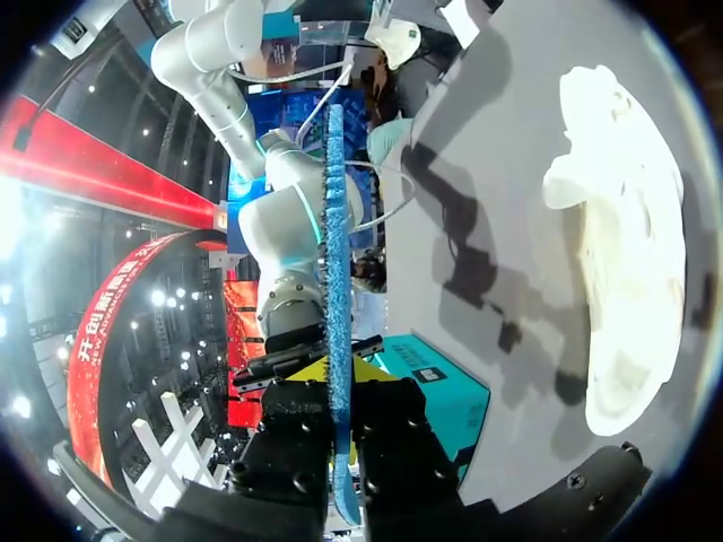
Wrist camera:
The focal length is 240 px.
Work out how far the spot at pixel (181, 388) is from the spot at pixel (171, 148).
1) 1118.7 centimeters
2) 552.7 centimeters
2
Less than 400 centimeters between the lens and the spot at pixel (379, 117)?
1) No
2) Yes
2
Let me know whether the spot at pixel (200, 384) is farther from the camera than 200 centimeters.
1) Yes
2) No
1
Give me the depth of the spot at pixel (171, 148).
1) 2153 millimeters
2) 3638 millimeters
2
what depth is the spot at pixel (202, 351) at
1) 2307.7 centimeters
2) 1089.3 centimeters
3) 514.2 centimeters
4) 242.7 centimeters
3
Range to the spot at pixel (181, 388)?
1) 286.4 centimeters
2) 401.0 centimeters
2
